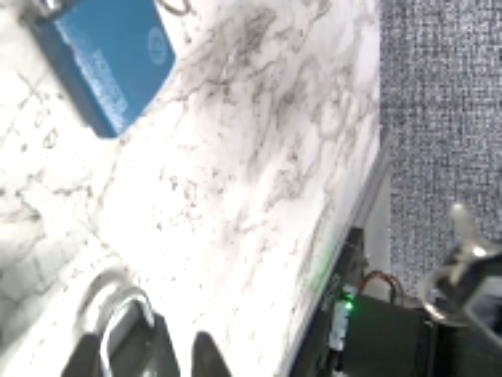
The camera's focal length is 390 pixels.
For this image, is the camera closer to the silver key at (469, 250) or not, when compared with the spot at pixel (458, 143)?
yes
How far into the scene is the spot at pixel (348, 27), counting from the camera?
approximately 35.6 cm
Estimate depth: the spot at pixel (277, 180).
approximately 25.0 cm
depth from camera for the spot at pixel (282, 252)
approximately 26.9 cm
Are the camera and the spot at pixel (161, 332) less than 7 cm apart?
no
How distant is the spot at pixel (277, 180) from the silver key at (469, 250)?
approximately 12.3 cm
